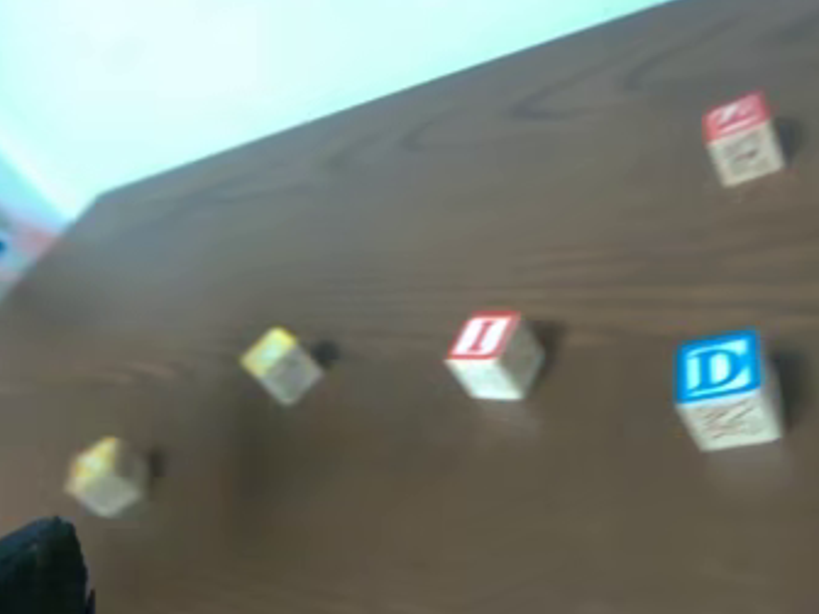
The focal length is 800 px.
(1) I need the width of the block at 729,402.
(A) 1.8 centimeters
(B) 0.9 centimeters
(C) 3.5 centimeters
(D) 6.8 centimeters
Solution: (C) 3.5 centimeters
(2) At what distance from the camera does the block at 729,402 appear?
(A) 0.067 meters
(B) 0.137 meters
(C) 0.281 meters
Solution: (C) 0.281 meters
